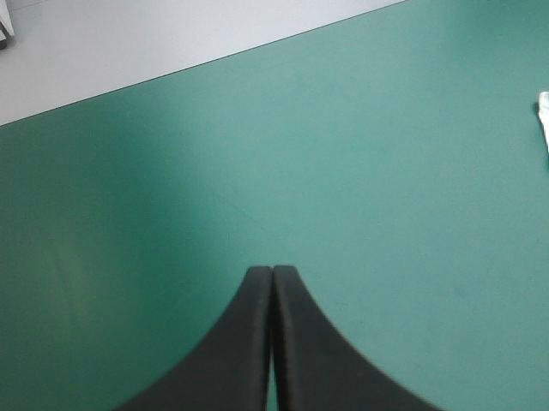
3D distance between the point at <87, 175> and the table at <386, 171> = 394 mm
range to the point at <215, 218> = 525 mm
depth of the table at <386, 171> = 544 mm
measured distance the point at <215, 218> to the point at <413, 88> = 340 mm
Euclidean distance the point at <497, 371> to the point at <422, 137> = 289 mm
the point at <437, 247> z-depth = 486 mm
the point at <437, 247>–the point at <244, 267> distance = 221 mm
